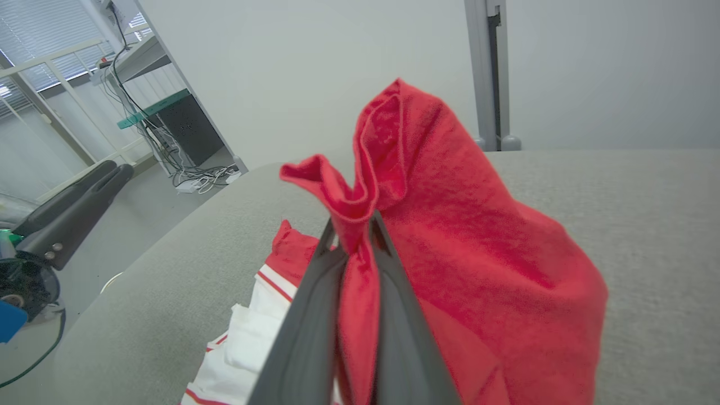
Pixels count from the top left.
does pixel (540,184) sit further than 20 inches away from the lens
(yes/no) no
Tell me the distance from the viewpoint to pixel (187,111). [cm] 197.3 centimeters
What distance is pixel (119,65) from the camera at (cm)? 154.7 centimeters
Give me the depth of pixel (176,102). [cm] 189.8 centimeters
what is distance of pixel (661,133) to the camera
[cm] 46.3 centimeters
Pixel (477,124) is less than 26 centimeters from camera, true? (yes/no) no
